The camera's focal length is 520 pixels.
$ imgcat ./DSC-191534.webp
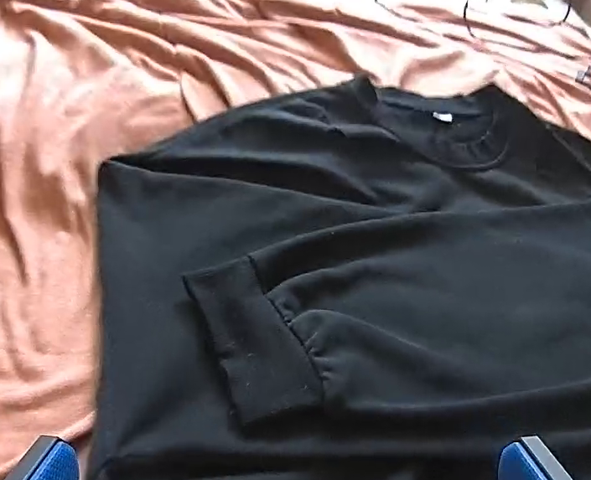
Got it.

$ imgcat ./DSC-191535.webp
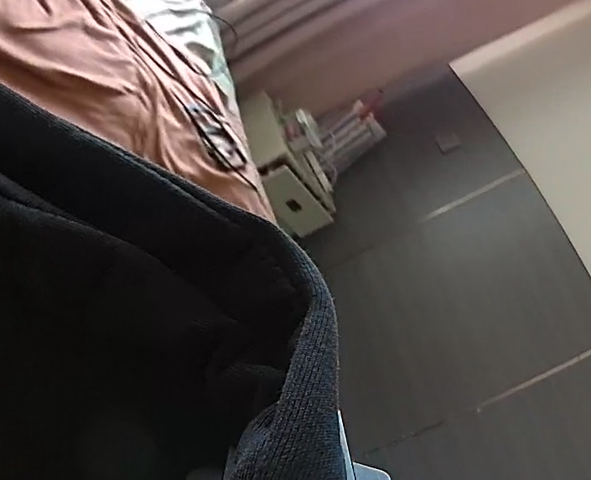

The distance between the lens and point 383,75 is 189.4 centimeters.
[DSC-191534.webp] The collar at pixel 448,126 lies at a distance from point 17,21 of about 52.1 centimeters.
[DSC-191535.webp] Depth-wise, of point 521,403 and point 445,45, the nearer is point 521,403.
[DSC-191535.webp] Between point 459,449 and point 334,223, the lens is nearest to point 459,449.
